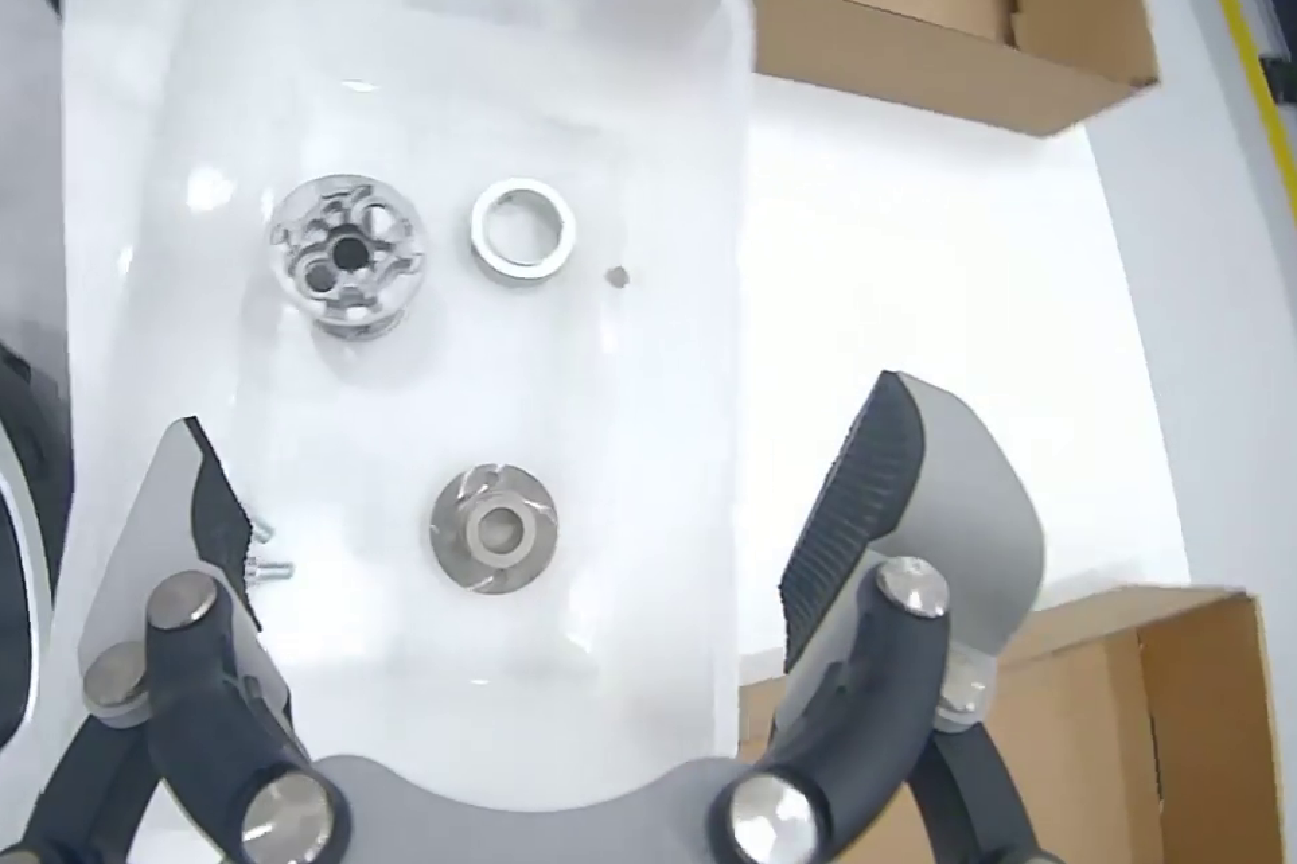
Planning a pinch grasp on the flanged hub @ column 497, row 533: how wide is it?
Answer:
A gripper closing on the flanged hub @ column 497, row 533 needs an opening of about 0.054 metres.
distance from the flanged hub @ column 497, row 533 to the small bolt @ column 268, row 569?
Answer:
The vector from the flanged hub @ column 497, row 533 to the small bolt @ column 268, row 569 has a length of 0.091 metres.
